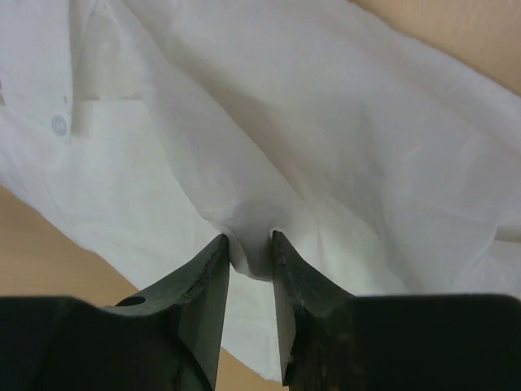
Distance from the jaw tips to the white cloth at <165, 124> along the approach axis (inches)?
2 in
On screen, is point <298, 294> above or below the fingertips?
below
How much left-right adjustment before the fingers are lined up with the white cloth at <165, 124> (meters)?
0.04 m left
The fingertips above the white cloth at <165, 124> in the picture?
no
